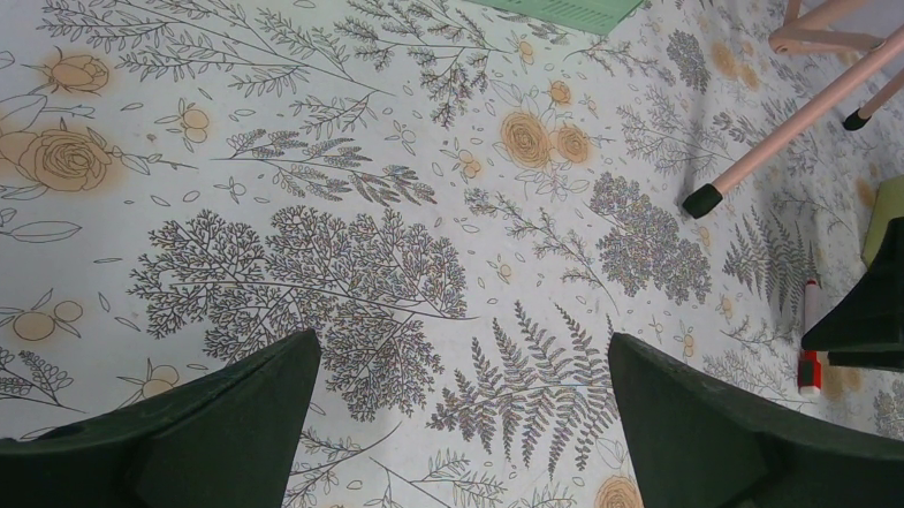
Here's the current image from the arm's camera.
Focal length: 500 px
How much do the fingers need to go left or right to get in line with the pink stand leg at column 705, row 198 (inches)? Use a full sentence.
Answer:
The horizontal offset in the image from the tool tip to the pink stand leg at column 705, row 198 is 7.2 inches to the right.
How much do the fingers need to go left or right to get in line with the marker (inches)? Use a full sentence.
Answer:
The horizontal offset in the image from the tool tip to the marker is 11.7 inches to the right.
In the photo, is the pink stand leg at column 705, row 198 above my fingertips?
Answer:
Yes.
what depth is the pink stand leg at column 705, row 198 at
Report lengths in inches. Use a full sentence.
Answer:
From the look of it, the pink stand leg at column 705, row 198 is 14.8 inches from the camera.
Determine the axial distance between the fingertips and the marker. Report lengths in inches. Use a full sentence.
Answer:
Projected onto the approach axis, the distance from the fingertips to the marker comes to 5.3 inches.
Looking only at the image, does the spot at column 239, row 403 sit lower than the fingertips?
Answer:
Yes.
